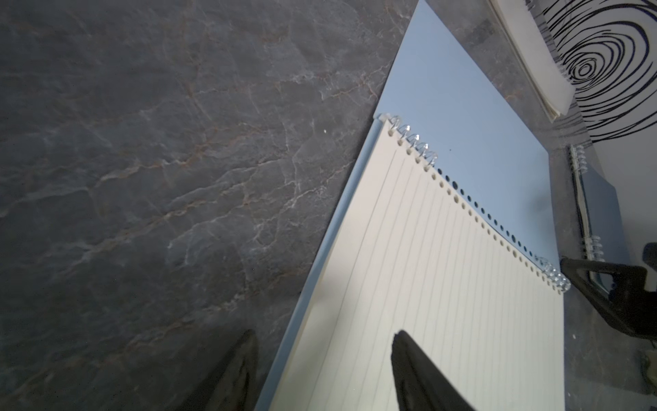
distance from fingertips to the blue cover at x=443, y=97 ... 21.9 cm
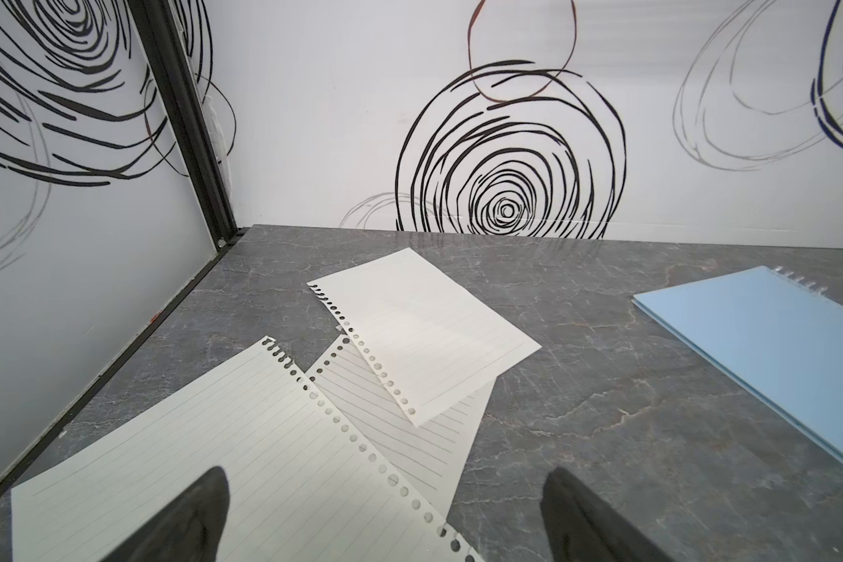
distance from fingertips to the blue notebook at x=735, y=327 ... 38.6 cm
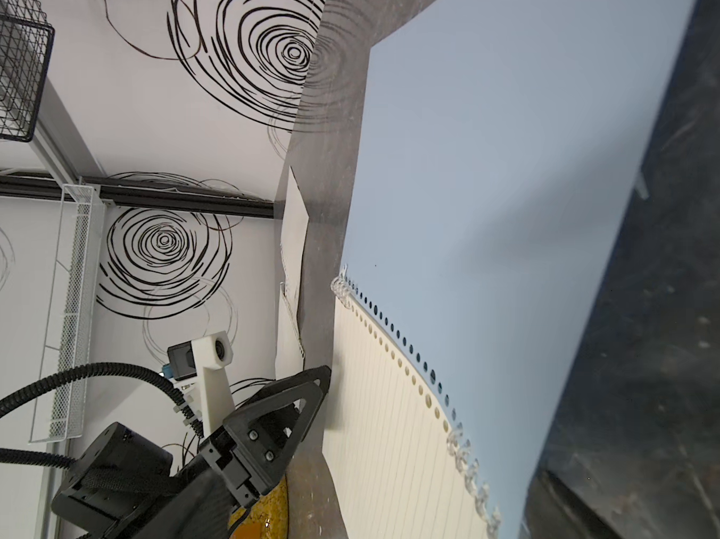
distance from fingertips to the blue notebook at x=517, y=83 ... 13.8 cm
